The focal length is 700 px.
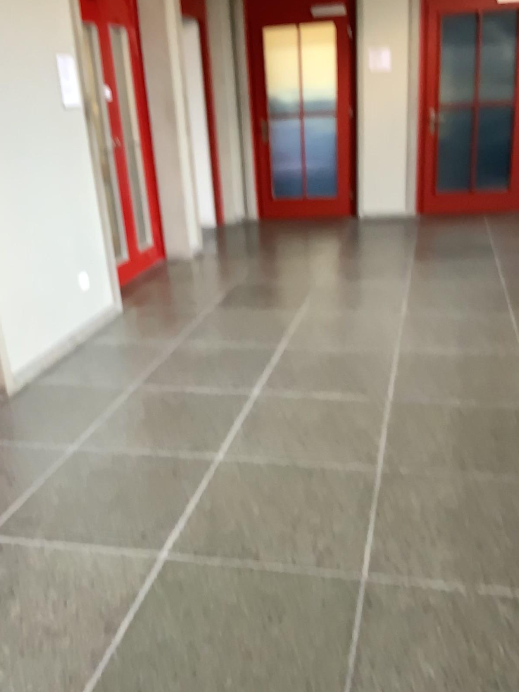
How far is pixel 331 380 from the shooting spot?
148 inches

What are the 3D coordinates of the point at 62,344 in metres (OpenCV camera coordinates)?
(-1.23, -0.01, 4.39)

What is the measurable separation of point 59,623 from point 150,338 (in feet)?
8.54

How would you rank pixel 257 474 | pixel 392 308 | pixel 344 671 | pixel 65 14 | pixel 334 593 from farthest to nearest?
pixel 392 308, pixel 65 14, pixel 257 474, pixel 334 593, pixel 344 671

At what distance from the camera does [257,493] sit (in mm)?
2752

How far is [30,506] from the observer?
2748mm

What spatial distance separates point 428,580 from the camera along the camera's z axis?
221 centimetres

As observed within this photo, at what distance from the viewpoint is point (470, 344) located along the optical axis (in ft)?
13.5

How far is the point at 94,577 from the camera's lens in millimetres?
2318

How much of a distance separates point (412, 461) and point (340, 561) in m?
0.74

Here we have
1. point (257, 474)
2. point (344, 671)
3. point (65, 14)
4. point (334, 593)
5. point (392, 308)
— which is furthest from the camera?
point (392, 308)

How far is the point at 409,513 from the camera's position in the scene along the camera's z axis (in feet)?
8.44

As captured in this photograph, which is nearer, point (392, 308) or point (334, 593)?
point (334, 593)

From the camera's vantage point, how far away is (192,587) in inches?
88.4

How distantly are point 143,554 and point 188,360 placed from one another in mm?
1853

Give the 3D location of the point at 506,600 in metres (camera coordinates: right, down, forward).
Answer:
(0.76, 0.78, 2.11)

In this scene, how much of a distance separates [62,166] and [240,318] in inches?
58.7

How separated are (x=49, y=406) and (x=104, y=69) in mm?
2628

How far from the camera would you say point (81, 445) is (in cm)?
323

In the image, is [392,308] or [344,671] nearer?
[344,671]

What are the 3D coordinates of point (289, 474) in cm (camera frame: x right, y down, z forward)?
(12, 53, 288)

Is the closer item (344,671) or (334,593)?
(344,671)

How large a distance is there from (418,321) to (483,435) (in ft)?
5.05
